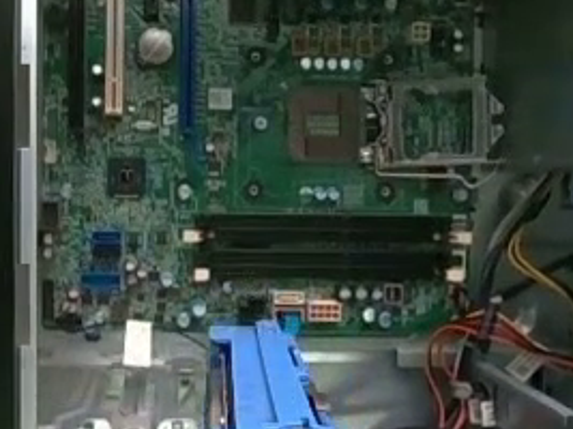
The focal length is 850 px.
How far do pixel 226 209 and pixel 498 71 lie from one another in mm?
167

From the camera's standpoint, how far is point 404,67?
1.592 ft

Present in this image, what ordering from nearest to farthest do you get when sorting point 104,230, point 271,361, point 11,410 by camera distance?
point 271,361, point 11,410, point 104,230

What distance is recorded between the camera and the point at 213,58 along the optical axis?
47.1 centimetres

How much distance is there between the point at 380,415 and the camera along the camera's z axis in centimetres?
50.5

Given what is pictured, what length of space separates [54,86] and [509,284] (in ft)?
0.934

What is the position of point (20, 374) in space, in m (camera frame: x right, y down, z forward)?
(-0.102, 0.061, 0.316)

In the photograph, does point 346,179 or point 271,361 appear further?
point 346,179

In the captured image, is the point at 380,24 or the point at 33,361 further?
the point at 380,24

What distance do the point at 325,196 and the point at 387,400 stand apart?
0.128m

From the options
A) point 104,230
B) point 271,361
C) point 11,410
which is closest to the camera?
point 271,361

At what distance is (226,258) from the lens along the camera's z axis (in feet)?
1.548

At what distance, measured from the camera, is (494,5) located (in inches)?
19.07

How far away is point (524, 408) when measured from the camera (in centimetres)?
42.1

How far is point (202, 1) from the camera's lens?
0.470m

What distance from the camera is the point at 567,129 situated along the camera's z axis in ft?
1.299

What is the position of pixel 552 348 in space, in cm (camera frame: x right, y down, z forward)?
(15.3, 7.8, 50.9)

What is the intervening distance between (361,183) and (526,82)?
10.3 centimetres

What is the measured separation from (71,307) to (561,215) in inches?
11.32

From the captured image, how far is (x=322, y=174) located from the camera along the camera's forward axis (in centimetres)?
48.2

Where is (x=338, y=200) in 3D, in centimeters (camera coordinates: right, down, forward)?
(2.8, -0.8, 48.3)

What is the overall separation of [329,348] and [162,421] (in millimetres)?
160
